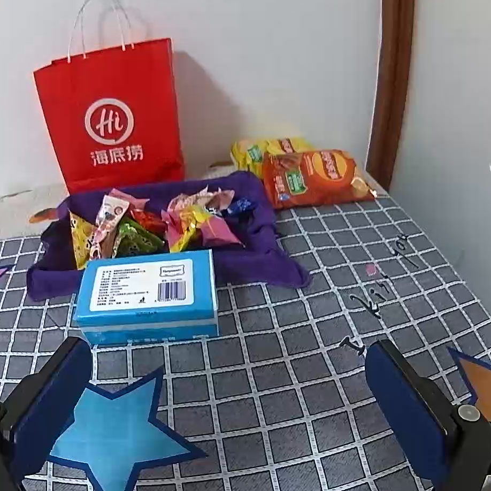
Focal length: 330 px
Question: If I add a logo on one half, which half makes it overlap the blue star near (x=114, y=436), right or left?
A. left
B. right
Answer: A.

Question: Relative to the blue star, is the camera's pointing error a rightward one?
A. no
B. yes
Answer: B.

